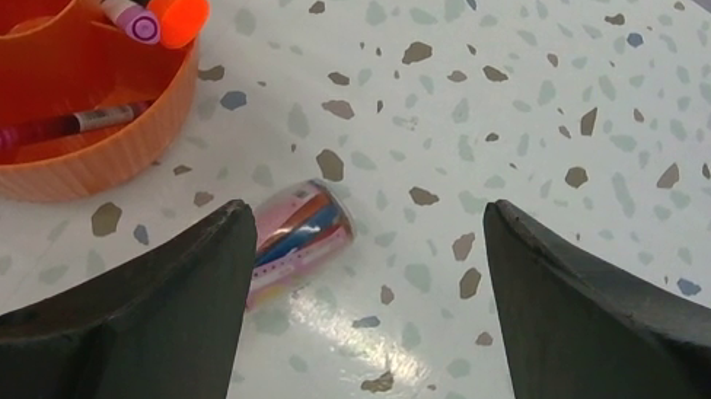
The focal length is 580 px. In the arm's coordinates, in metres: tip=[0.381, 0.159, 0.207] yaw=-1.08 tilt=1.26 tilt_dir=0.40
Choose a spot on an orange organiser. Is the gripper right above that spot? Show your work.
Orange organiser: at (6, 41)
Going straight down, the gripper lands at: (288, 287)
Error right in the image: about -0.119 m
Error up in the image: about 0.073 m
Image right, in the arm's axes = (cos(yaw), sin(yaw)) = (cos(-1.08), sin(-1.08)) = (0.471, -0.882)
Image up, in the arm's axes = (-sin(yaw), cos(yaw)) = (0.882, 0.471)
Move = error right * image right + error up * image up = -0.119 * (0.471, -0.882) + 0.073 * (0.882, 0.471) = (0.008, 0.139) m
New position = tip + move = (0.381, 0.159) + (0.008, 0.139) = (0.389, 0.298) m
Distance to move = sqrt(0.008^2 + 0.139^2) = 0.139 m
Lined up (within 0.02 m)? 0.139 >= 0.02, so no
